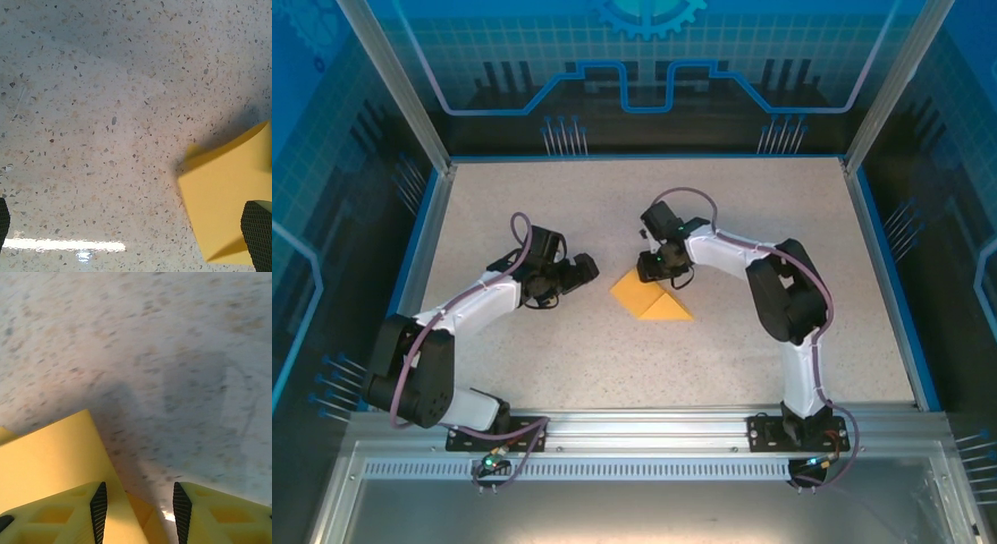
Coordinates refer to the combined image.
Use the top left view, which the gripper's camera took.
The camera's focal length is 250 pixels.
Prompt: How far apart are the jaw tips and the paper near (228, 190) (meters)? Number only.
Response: 0.134

